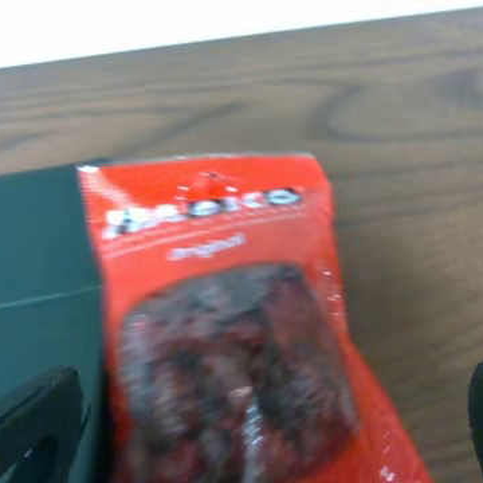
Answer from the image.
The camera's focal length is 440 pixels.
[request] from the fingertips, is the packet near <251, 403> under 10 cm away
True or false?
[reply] true
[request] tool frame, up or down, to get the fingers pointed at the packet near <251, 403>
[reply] down
